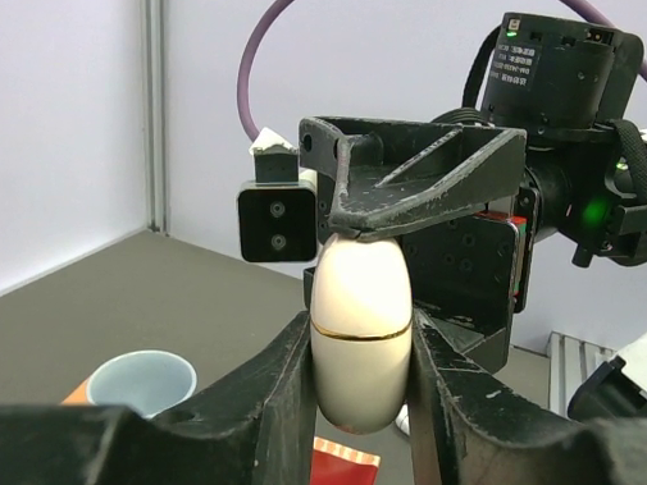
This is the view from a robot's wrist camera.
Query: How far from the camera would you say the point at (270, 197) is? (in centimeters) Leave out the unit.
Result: 26
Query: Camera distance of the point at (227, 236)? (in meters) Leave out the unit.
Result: 0.93
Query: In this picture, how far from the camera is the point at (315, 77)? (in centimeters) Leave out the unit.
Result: 76
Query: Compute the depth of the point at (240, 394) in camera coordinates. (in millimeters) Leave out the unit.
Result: 86
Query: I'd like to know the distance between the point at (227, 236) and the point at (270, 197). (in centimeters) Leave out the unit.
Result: 68
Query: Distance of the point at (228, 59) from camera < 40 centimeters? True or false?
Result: False.
